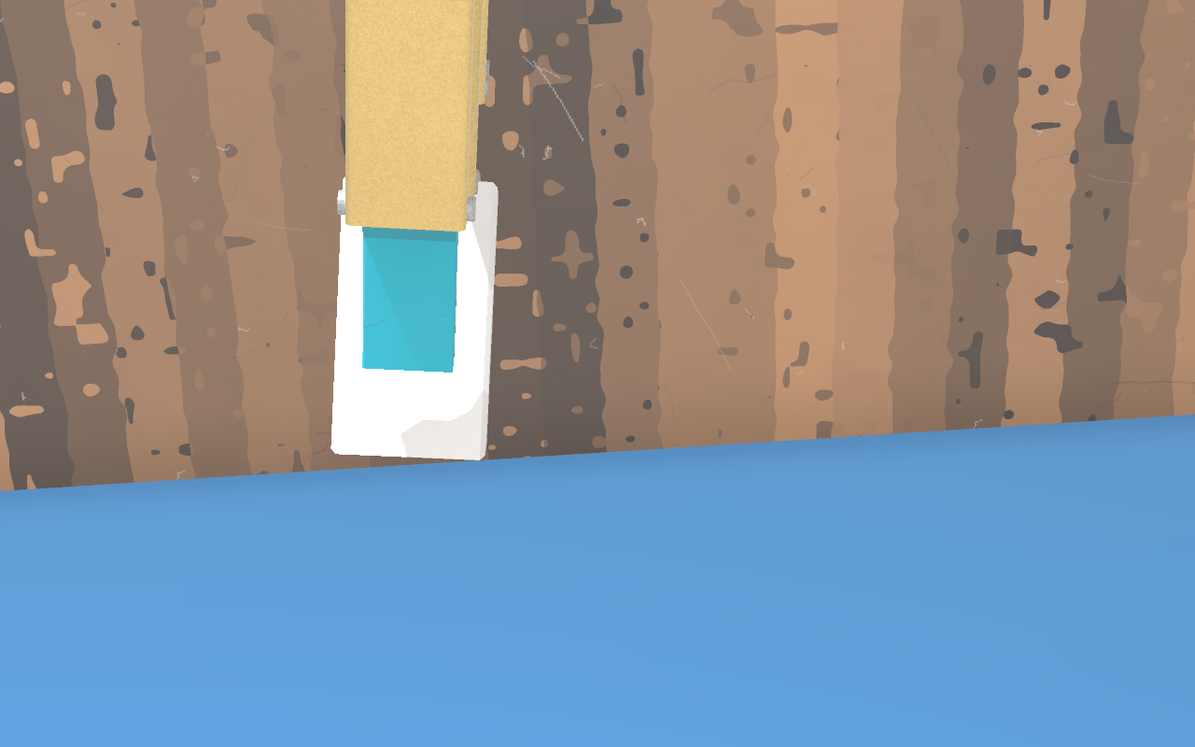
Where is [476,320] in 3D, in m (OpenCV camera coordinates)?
(-0.025, -0.011, 0.381)

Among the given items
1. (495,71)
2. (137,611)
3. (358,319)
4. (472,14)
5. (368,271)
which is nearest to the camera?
(472,14)

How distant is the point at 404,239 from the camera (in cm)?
35.0

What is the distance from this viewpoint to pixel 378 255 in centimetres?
35.2

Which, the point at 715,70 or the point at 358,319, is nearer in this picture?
the point at 358,319

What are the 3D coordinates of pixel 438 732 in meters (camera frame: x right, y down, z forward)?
(-0.057, 0.129, 0.657)

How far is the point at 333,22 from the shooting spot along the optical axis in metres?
0.806

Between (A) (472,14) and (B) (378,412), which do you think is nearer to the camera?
(A) (472,14)

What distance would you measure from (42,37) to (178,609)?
258mm

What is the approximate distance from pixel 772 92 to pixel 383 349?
0.502 metres

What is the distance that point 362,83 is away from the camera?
319 mm

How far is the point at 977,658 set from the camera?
27.24 inches

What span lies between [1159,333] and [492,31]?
0.356 metres

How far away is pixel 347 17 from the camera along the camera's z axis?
0.314m

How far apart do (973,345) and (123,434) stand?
41.0 centimetres

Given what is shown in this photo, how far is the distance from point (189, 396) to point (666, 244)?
0.775 feet

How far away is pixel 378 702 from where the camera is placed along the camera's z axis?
0.678 m

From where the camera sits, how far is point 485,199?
1.245 ft

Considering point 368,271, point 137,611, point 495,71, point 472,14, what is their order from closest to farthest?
1. point 472,14
2. point 368,271
3. point 137,611
4. point 495,71

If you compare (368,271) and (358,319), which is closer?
(368,271)

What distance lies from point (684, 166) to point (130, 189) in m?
0.252

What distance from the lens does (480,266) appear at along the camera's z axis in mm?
380

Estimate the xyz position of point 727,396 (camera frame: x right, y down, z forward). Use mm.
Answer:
(63, 11, 883)
